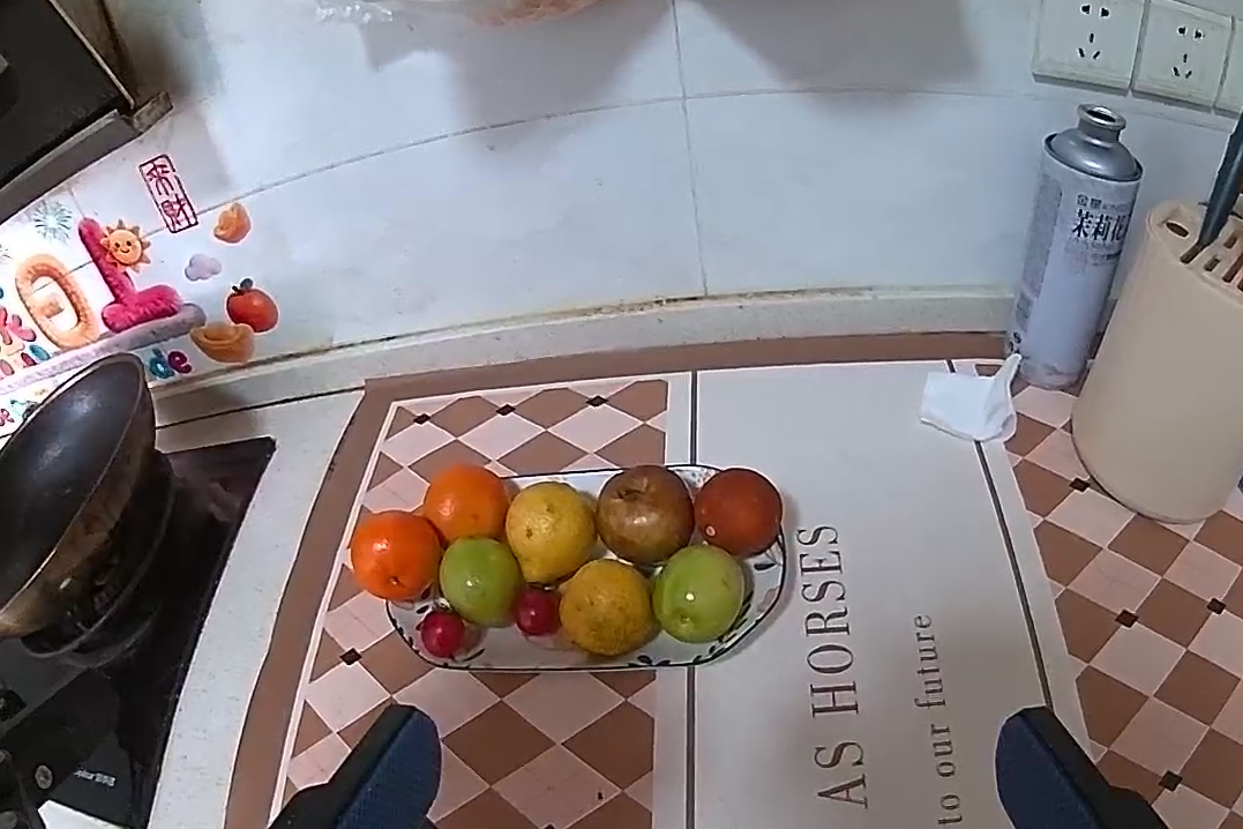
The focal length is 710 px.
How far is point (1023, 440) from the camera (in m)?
0.538
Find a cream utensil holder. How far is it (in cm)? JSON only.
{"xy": [1191, 376], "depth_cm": 38.5}
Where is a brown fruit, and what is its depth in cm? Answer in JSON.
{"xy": [646, 507], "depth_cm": 44.5}
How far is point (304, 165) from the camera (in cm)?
46.7
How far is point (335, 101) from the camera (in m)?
0.426
